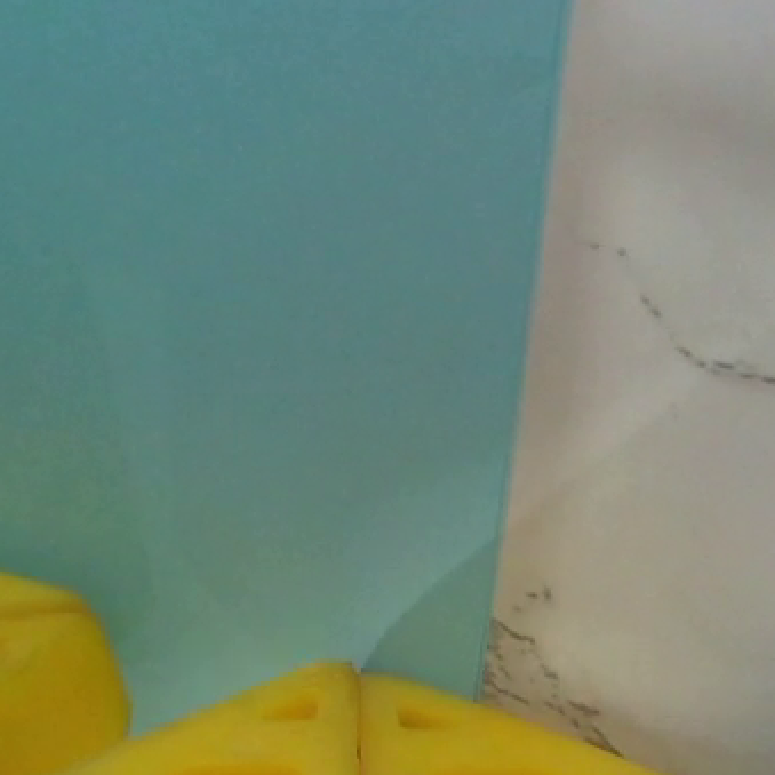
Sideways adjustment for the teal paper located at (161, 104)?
1.8 cm left

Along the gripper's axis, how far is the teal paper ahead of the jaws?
1.2 cm

